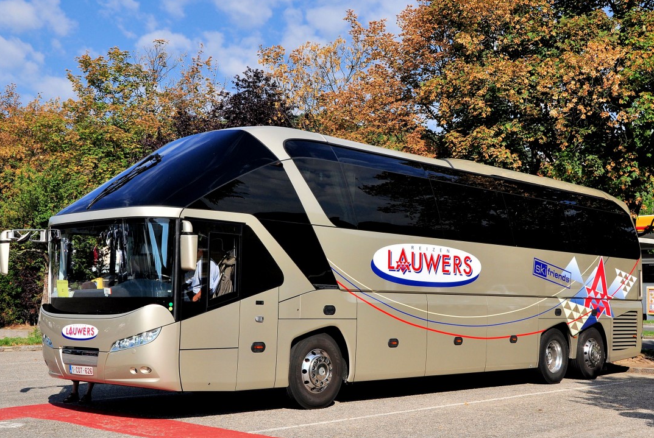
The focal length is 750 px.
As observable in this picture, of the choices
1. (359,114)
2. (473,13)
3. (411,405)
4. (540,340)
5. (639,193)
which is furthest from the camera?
(359,114)

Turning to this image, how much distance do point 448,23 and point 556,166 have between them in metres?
8.35

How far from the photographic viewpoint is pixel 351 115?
3131 cm

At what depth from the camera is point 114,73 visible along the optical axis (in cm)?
3996

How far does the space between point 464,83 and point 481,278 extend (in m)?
9.77

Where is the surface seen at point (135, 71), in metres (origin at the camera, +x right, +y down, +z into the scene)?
(-10.62, -8.19, 41.52)

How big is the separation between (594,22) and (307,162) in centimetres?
1435

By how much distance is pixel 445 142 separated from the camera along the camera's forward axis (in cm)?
2407

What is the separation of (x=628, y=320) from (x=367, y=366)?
879 centimetres

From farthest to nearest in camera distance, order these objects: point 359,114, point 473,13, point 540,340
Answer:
point 359,114 → point 473,13 → point 540,340

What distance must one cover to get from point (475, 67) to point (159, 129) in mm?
13590

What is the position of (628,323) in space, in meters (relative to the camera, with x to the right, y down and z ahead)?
(7.05, 2.45, 17.53)

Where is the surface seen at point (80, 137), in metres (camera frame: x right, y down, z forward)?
(-12.80, -4.20, 38.76)

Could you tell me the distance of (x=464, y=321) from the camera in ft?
43.8

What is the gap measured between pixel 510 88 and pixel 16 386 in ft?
48.7

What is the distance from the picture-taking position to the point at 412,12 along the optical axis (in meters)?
29.8

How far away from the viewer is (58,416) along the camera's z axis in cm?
942

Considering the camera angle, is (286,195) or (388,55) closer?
(286,195)

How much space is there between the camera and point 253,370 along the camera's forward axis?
32.9 feet

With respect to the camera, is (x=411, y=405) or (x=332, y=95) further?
(x=332, y=95)

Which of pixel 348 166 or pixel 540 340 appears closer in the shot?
pixel 348 166

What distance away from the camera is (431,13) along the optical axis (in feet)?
86.6

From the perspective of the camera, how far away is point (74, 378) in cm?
989
